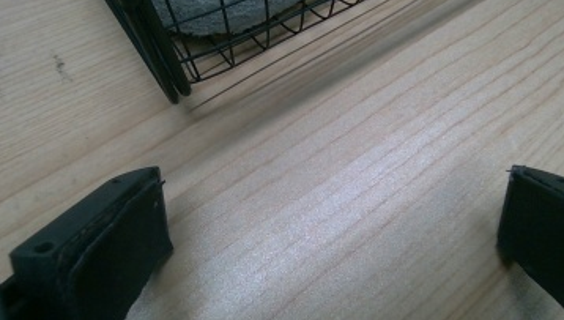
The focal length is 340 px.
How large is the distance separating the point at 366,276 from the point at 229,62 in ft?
0.286

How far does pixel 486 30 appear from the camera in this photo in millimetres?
133

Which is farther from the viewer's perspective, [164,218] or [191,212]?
[191,212]

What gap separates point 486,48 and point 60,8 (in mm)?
175

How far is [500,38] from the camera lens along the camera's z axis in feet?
0.428

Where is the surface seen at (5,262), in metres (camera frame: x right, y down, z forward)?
(-0.079, 0.029, 0.101)

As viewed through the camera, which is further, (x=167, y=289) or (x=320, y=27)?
(x=320, y=27)

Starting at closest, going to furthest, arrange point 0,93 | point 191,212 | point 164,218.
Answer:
point 164,218, point 191,212, point 0,93

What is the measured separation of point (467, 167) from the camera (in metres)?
0.107

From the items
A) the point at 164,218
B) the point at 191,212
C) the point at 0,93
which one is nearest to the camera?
the point at 164,218

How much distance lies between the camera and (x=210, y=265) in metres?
0.098

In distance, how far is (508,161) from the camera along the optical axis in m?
0.107

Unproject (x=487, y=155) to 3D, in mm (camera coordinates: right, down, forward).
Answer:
(67, -2, 109)

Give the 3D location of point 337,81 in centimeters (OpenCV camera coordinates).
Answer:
(2.1, -2.9, 12.5)

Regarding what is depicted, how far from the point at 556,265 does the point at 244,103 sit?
0.098 metres

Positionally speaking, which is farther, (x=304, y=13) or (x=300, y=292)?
(x=304, y=13)

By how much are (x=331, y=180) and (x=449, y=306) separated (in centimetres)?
4.8

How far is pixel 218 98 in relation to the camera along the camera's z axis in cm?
12.3

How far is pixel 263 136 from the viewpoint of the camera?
0.379 ft

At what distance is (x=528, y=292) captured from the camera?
0.090 metres

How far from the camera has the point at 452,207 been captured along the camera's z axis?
0.102 metres

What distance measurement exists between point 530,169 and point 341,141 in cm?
5.3

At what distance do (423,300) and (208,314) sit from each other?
5.8cm
